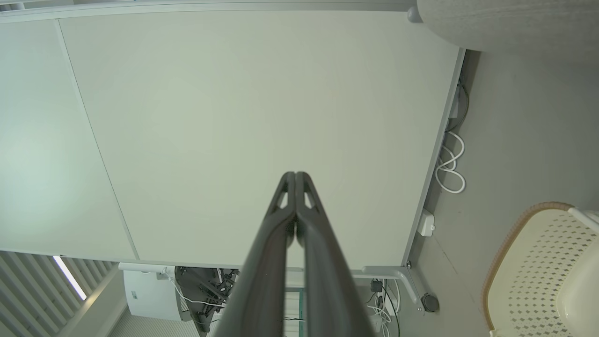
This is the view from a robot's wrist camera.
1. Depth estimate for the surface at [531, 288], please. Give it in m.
0.409
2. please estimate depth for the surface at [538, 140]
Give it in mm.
476
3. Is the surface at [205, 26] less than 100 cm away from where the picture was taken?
Yes.
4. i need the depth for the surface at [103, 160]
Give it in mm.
791
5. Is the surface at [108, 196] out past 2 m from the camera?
No.
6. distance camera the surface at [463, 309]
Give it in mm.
702
